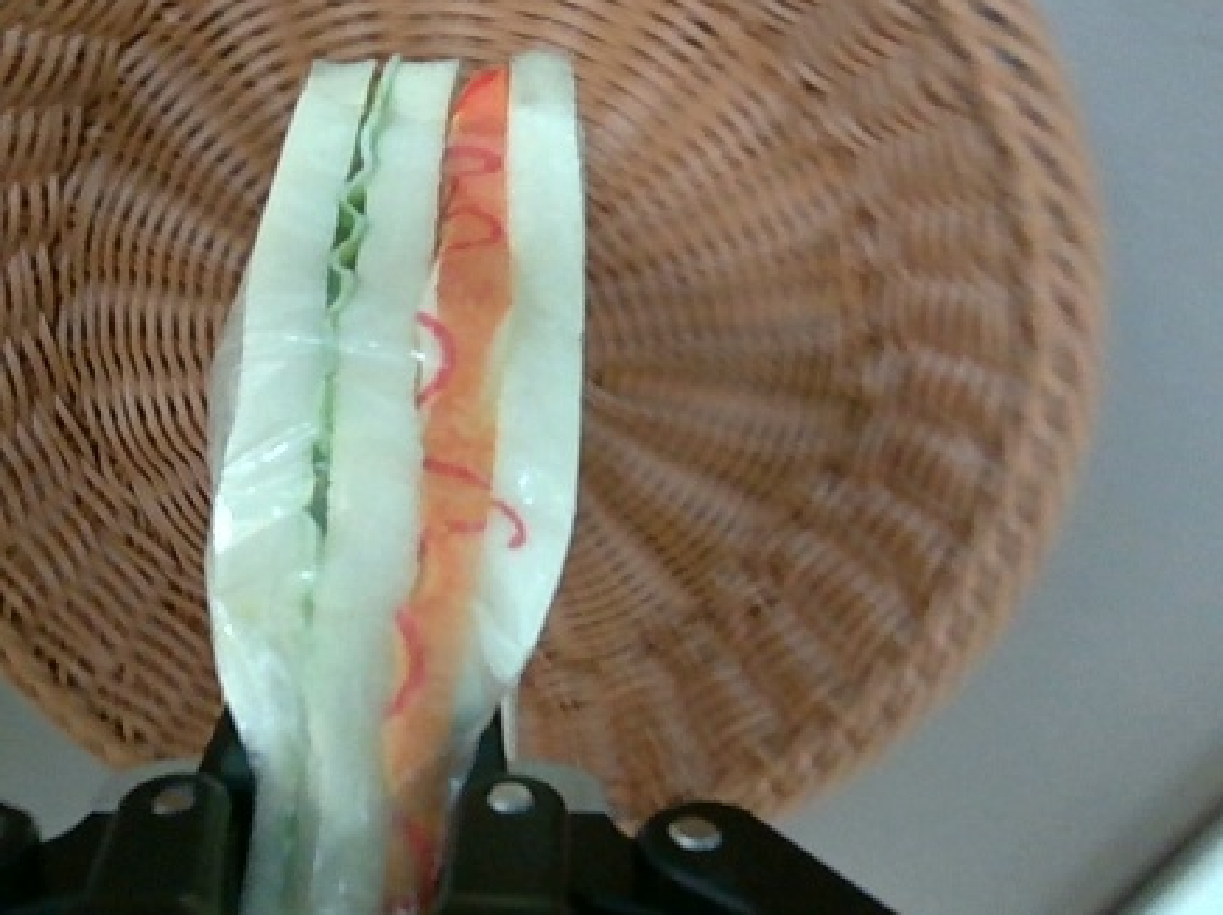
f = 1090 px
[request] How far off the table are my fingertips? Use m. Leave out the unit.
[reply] 0.15
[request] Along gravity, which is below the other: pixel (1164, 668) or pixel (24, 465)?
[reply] pixel (1164, 668)
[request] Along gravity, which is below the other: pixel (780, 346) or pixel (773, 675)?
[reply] pixel (780, 346)
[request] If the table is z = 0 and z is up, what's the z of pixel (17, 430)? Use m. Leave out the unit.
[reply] 0.03
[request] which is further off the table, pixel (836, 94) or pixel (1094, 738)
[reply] pixel (836, 94)
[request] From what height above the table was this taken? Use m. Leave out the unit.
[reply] 0.29
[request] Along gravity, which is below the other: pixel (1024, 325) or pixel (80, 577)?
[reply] pixel (80, 577)
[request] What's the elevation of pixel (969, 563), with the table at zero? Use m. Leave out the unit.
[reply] 0.06
